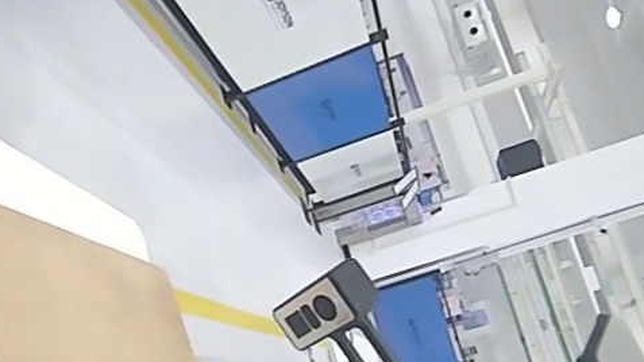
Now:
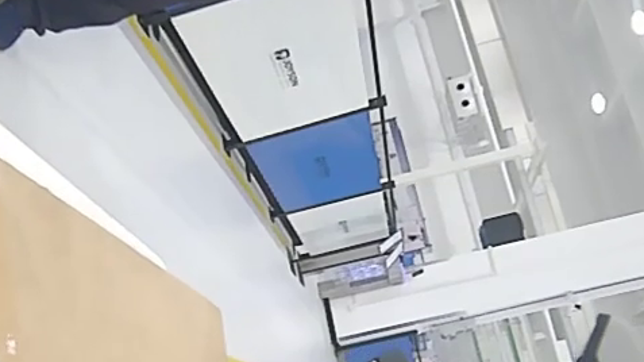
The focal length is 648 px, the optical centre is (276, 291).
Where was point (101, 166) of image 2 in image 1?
[92, 131]
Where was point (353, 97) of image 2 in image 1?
[352, 34]
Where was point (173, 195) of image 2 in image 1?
[173, 154]
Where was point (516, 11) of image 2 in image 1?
out of view
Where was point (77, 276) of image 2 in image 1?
out of view
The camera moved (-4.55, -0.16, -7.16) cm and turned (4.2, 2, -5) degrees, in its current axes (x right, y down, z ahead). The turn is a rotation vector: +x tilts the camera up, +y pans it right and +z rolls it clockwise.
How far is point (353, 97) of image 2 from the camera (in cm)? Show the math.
Match in image 1: (352, 34)
Lens distortion: small
Without the rotation = (352, 34) rotated by (-4.2, -2, 5) degrees = (347, 95)
Disparity in x = 347 - 353 = -6 px, too small to triangulate
Depth ≈ 397.7 cm
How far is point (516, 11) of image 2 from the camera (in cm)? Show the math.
Match in image 1: out of view, so can't triangulate
Depth ≈ 568.6 cm
